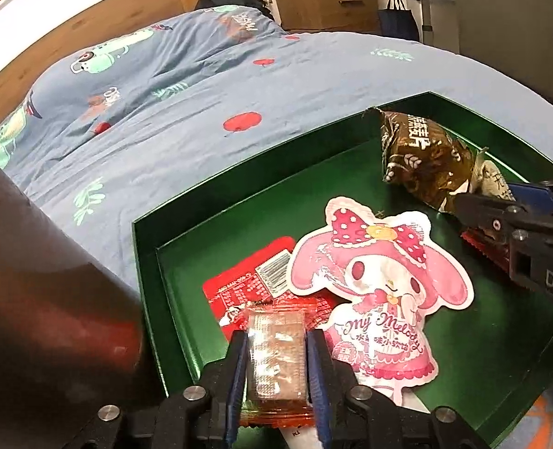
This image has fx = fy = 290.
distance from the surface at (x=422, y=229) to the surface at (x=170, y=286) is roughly 16.4 cm
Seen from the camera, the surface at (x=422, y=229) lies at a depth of 15.7 cm.
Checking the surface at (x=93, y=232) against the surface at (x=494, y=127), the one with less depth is the surface at (x=494, y=127).
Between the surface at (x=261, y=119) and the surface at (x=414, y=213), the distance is 20.7 cm.
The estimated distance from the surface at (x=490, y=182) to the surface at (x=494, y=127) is 11.8 cm.
